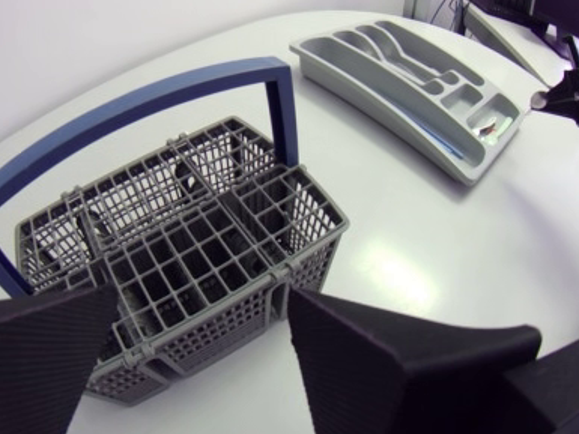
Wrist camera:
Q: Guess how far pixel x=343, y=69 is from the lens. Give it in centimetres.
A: 56 cm
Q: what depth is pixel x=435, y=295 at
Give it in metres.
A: 0.33 m
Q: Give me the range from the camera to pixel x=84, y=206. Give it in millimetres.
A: 225 mm
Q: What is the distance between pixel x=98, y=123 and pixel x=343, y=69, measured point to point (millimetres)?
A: 509 mm
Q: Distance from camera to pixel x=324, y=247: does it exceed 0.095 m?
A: yes
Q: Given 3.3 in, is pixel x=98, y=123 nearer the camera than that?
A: no
